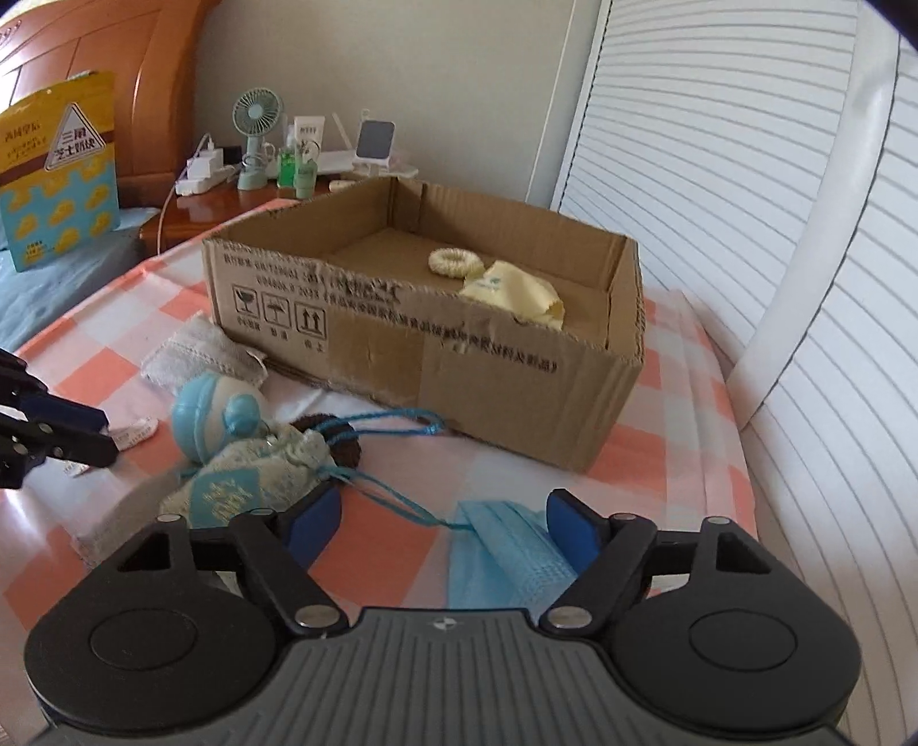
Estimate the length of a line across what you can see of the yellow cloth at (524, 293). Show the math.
True size ≈ 7.0 cm
Opposite edges: (478, 276), (563, 308)
Size in the image = √((563 - 478)² + (308 - 276)²) = 91 px
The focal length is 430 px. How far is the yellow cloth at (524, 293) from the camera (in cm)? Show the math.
Depth = focal length × true size / size in the image = 430 × 7.0 / 91 = 33.1 cm
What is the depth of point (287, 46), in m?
0.677
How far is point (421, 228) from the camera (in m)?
0.423
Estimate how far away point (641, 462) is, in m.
0.235
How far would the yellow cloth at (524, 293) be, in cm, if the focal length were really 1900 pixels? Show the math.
Depth = focal length × true size / size in the image = 1900 × 7.0 / 91 = 146.2 cm
